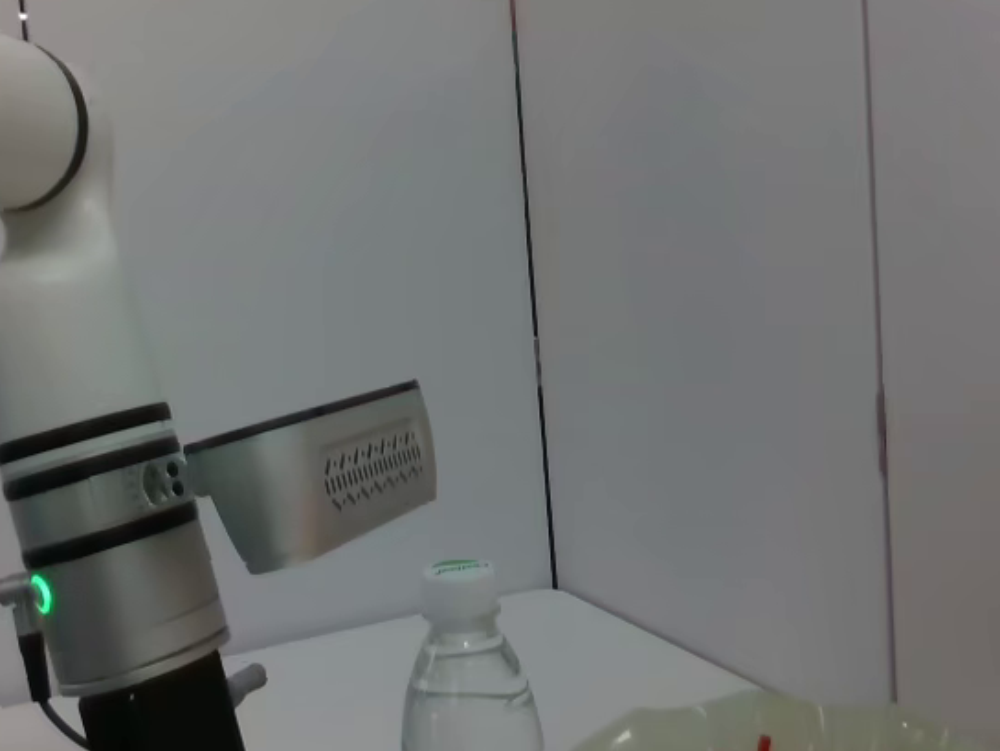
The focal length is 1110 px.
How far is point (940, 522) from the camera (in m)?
0.60
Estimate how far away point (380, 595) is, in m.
0.96
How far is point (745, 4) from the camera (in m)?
0.70
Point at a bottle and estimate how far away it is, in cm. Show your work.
Location: (472, 739)
Endpoints: (411, 677), (525, 677)
Apparent size = 525 - 411 = 114 px
Real size ≈ 4.7 cm
Distance = focal length · real size / apparent size = 1110 · 4.7 / 114 = 45.8 cm
